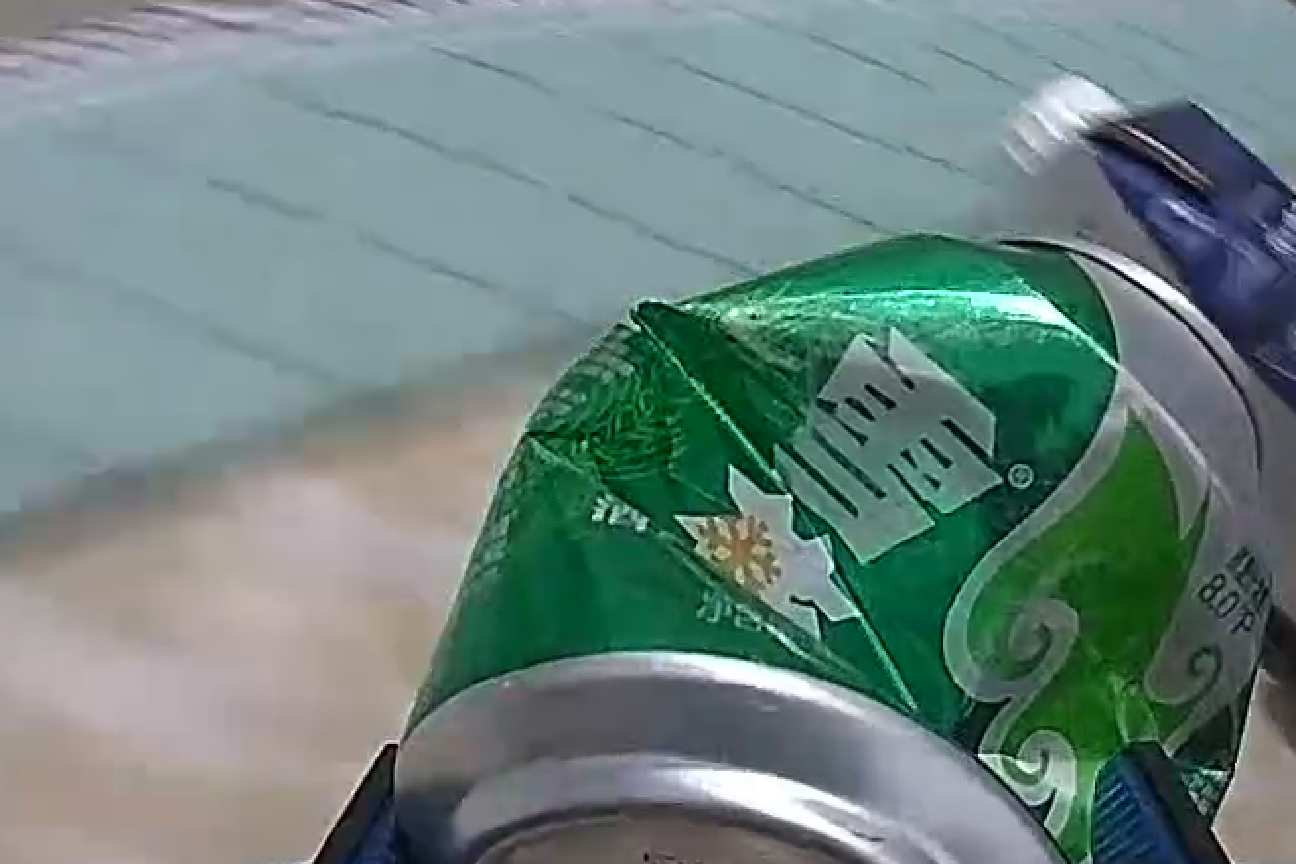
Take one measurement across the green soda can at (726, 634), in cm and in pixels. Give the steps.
Real size ≈ 6.2 cm
Endpoints: (479, 538), (1097, 779)
Size in the image = sqrt((1097 - 479)^2 + (779 - 538)^2) = 663 px
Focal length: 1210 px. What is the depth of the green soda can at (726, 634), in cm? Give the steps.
Depth = focal length * real size / size in the image = 1210 * 6.2 / 663 = 11.3 cm
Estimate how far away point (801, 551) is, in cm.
10.3
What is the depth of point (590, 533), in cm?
10.2
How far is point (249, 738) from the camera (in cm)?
12.1
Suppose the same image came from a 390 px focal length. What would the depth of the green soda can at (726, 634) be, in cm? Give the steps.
Depth = focal length * real size / size in the image = 390 * 6.2 / 663 = 3.6 cm
